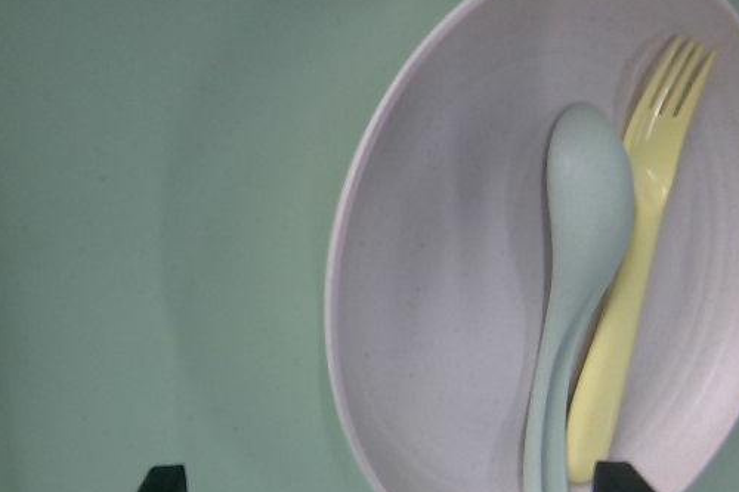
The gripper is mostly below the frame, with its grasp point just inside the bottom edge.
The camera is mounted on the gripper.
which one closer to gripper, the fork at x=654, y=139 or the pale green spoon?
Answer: pale green spoon
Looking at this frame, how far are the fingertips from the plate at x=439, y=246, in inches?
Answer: 3.3
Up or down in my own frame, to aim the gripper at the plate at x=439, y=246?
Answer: up
